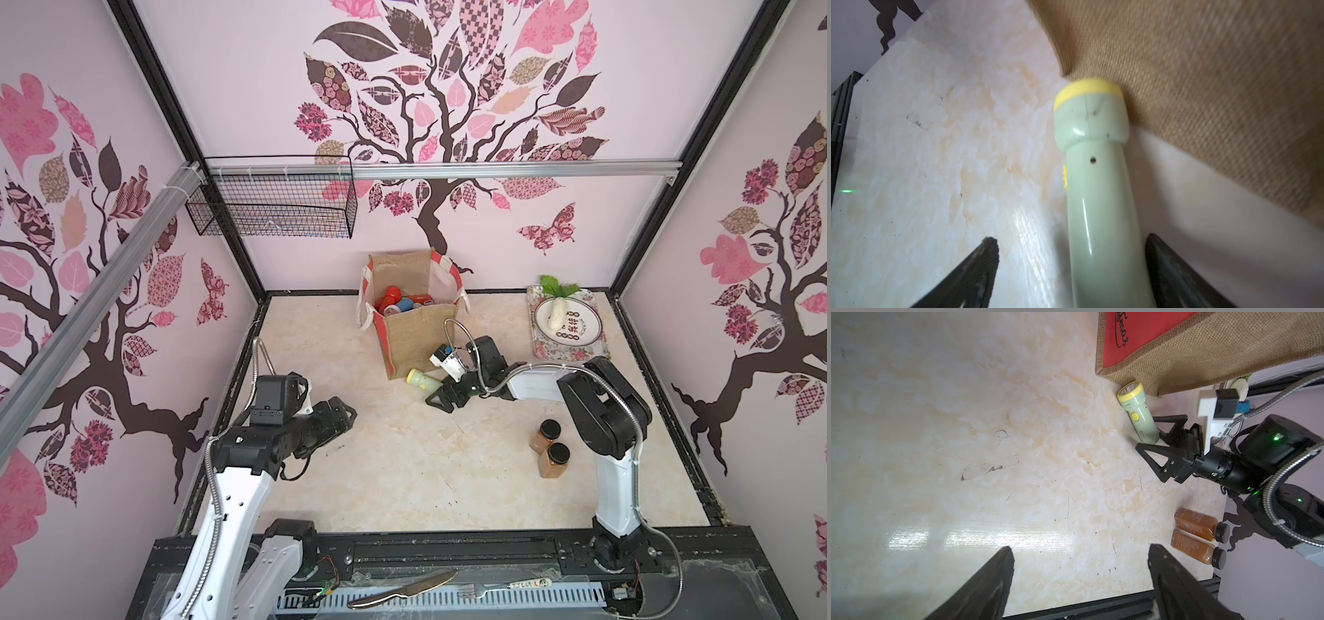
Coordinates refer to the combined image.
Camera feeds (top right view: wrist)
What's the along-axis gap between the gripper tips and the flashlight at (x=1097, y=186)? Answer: roughly 0.6 centimeters
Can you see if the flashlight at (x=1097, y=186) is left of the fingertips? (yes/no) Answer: no
